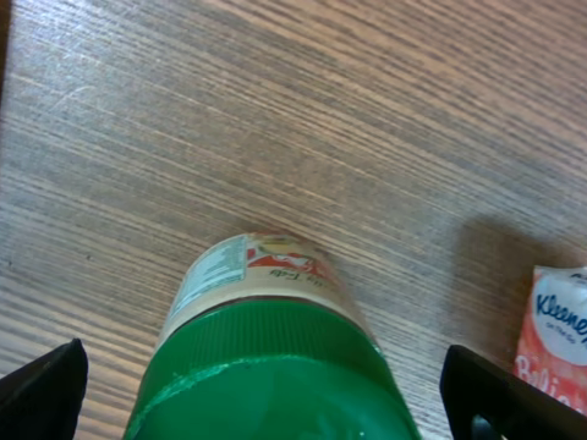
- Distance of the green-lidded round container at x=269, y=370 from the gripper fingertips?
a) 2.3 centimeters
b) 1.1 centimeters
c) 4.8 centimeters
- a) 2.3 centimeters
